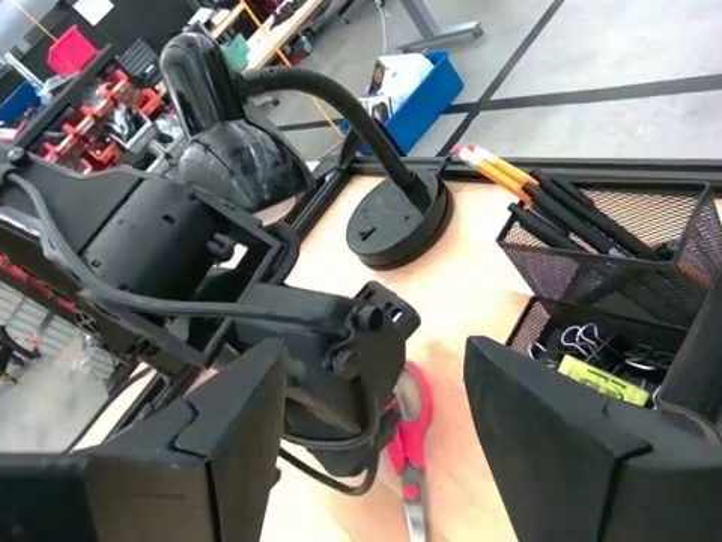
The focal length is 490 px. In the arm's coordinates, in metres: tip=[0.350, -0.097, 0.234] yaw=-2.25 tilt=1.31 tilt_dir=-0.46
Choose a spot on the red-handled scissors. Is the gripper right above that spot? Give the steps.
Red-handled scissors: at (412, 392)
Going straight down, the gripper lands: below the picture
Offset right in the picture ~ -0.106 m
Offset up in the picture ~ 0.160 m
Picture right, in the arm's axes = (cos(yaw), sin(yaw)) = (cos(-2.25), sin(-2.25)) = (-0.628, -0.778)
Picture up, in the arm's axes = (-sin(yaw), cos(yaw)) = (0.778, -0.628)
Move = offset right * picture right + offset up * picture up = -0.106 * (-0.628, -0.778) + 0.160 * (0.778, -0.628) = (0.191, -0.018) m
New position = tip + move = (0.350, -0.097) + (0.191, -0.018) = (0.541, -0.115) m
Distance to move = sqrt(0.191**2 + (-0.018)**2) = 0.192 m
Lined up (within 0.02 m)? 0.192 >= 0.02, so no
